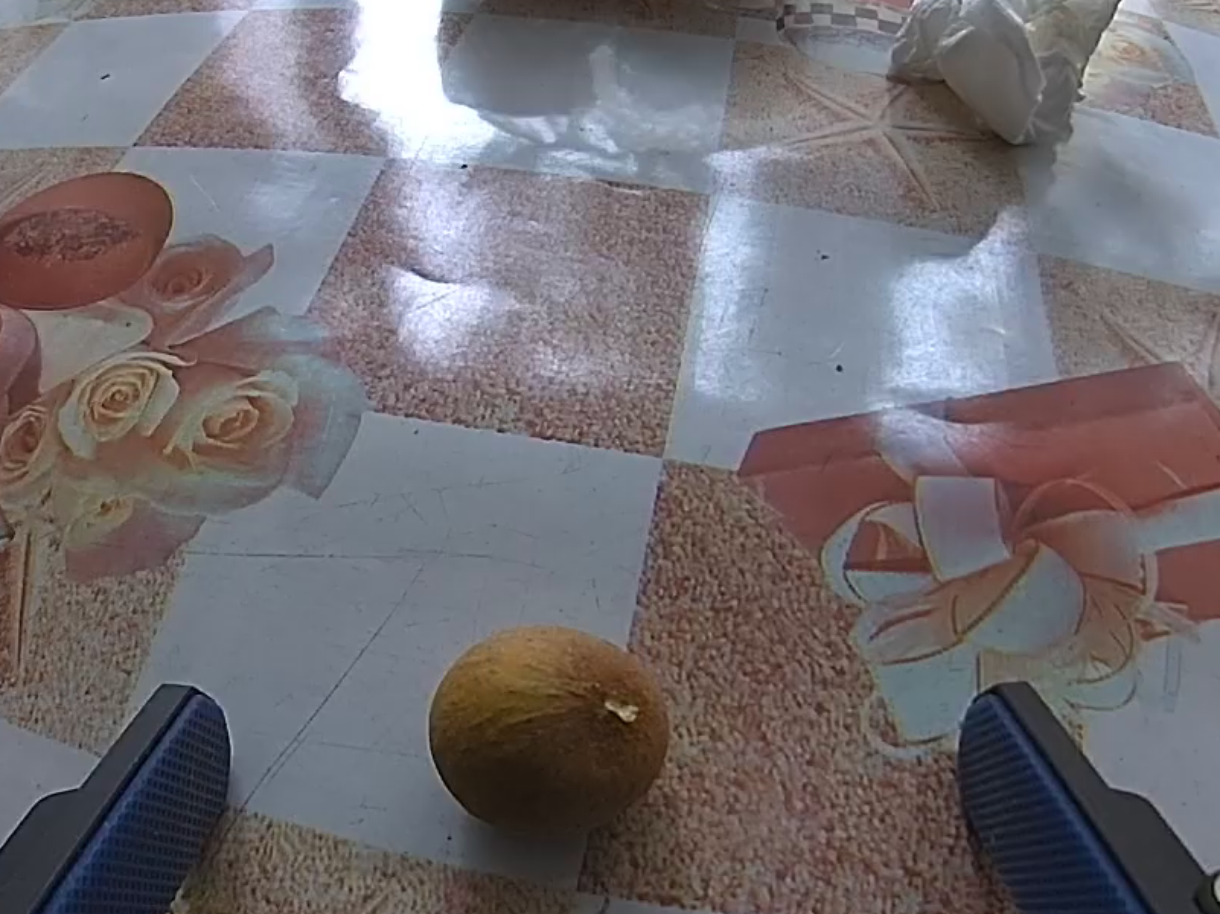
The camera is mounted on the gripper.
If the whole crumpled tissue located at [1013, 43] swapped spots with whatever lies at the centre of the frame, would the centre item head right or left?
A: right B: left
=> A
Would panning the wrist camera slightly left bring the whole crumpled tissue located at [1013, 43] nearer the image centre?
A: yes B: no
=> B
